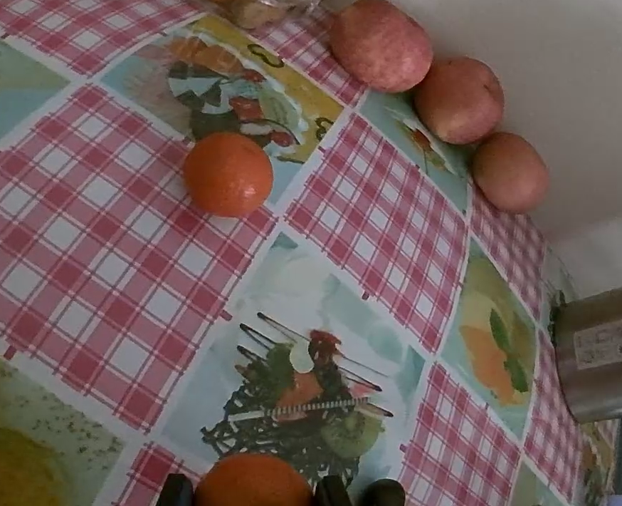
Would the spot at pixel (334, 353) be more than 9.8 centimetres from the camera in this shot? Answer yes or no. Yes
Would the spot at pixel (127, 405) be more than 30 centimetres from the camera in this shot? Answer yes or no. No
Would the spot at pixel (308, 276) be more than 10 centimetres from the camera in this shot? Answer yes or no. Yes
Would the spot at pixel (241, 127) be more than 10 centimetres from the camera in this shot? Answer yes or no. Yes
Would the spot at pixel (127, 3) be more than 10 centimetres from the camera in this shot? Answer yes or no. Yes
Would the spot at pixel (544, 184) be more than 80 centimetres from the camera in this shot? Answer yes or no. No
